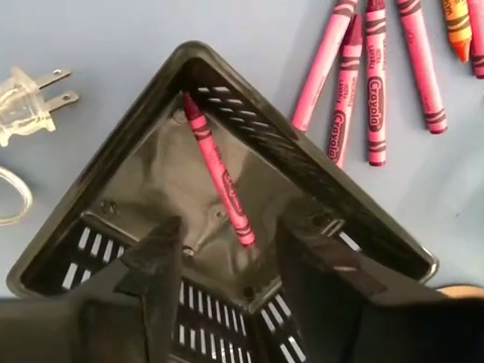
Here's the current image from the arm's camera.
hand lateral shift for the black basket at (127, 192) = 4.6 centimetres left
